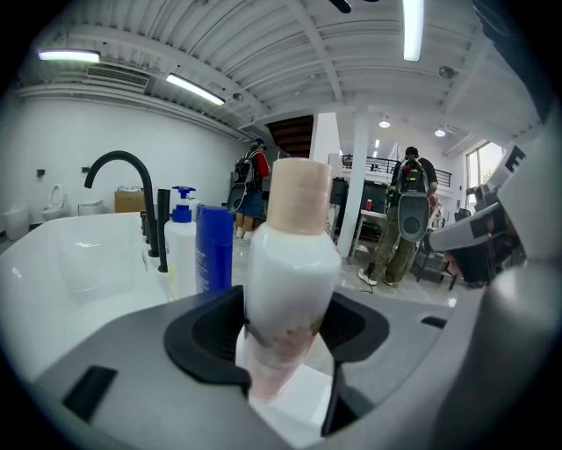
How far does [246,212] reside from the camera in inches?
82.44

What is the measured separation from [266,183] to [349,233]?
2.190 meters

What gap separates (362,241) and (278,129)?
360.0cm

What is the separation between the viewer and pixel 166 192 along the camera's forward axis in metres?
0.233

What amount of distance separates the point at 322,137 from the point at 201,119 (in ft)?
9.978

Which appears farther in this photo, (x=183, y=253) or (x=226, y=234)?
(x=183, y=253)

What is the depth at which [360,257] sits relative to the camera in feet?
6.890

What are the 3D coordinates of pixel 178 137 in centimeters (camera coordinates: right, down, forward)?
(-253.6, -213.9, 248.1)

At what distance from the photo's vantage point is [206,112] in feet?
8.789

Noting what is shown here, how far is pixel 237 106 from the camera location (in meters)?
2.567

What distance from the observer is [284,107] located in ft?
8.129

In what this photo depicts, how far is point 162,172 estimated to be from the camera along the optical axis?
242.6 centimetres

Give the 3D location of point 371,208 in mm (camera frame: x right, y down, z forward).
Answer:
(1638, -262, 2123)

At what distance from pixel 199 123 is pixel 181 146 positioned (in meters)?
0.802

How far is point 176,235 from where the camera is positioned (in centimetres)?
15.7

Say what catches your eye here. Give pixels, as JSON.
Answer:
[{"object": "bottle", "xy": [290, 256]}]

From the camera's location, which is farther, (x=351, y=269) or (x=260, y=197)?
(x=260, y=197)
